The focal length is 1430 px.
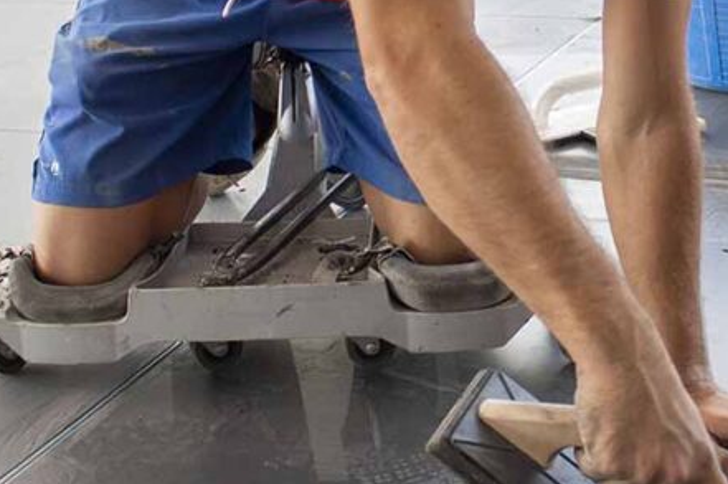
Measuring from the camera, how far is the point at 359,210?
2.26 metres

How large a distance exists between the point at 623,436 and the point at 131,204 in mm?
981

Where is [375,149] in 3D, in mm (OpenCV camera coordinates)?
(15, -119, 1857)

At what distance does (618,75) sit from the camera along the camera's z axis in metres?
1.56

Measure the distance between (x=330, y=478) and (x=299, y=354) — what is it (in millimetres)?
352

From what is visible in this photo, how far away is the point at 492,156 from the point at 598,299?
0.14 meters

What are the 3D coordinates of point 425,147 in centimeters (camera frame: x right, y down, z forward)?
(5, -7, 114)

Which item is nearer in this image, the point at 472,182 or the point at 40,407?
the point at 472,182

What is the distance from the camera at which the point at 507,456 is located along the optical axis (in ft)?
4.03

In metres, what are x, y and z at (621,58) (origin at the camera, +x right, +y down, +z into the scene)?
(0.28, -0.20, 1.56)

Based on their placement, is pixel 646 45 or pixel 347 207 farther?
pixel 347 207

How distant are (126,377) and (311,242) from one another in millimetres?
291

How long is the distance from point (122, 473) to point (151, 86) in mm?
488

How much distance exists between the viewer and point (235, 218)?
242 centimetres

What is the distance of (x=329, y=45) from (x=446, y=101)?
688mm

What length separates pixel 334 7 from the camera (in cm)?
175

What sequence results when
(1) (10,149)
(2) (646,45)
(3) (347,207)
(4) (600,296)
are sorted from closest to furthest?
(4) (600,296) < (2) (646,45) < (3) (347,207) < (1) (10,149)

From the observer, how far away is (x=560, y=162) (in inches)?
102

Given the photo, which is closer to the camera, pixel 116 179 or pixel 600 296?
pixel 600 296

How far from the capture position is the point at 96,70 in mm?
1792

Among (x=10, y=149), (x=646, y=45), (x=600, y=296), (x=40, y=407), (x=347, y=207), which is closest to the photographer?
(x=600, y=296)

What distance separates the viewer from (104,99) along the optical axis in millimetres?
1817

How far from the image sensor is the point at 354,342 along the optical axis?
1.87 metres
